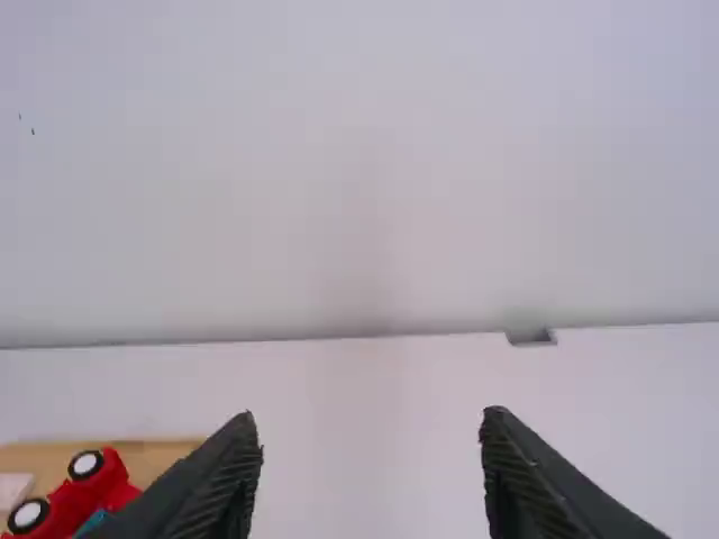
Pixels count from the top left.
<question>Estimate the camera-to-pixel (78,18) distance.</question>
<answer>around 0.396 m</answer>
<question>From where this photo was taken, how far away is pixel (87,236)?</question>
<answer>around 0.519 m</answer>
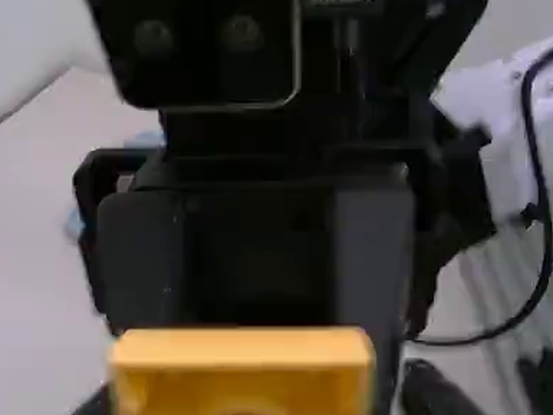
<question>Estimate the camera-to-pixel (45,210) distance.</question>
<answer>around 0.642 m</answer>
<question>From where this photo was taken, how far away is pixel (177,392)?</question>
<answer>around 0.070 m</answer>
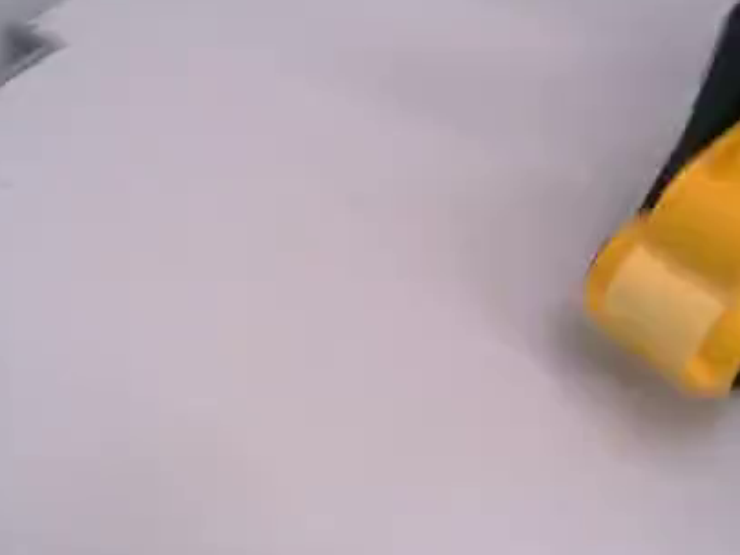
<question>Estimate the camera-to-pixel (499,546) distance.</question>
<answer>around 0.212 m</answer>
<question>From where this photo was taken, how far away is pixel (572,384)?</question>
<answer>around 0.249 m</answer>
